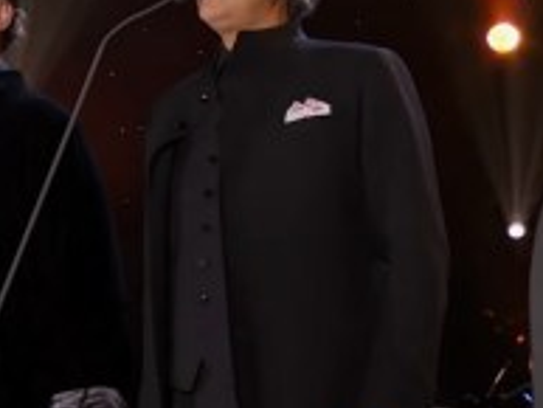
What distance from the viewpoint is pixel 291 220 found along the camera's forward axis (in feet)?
7.49

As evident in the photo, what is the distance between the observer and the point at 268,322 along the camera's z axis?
7.33 ft

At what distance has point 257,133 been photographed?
2.36m

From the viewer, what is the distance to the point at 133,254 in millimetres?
6625

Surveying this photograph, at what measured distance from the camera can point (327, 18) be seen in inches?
261

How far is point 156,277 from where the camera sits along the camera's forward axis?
2376 millimetres

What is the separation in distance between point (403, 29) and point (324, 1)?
36 centimetres

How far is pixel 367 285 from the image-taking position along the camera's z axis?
2.29 m

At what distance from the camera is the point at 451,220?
708cm

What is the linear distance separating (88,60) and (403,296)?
4114mm

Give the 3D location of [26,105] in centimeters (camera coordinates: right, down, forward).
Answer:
(-40, -16, 258)

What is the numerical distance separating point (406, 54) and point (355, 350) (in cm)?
466

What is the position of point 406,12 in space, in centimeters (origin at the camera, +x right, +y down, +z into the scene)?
(55, -79, 671)

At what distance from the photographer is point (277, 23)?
250cm

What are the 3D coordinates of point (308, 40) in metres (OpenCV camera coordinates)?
(0.05, -0.25, 2.47)

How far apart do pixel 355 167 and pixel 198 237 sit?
0.25 meters

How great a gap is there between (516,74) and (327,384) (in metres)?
4.69
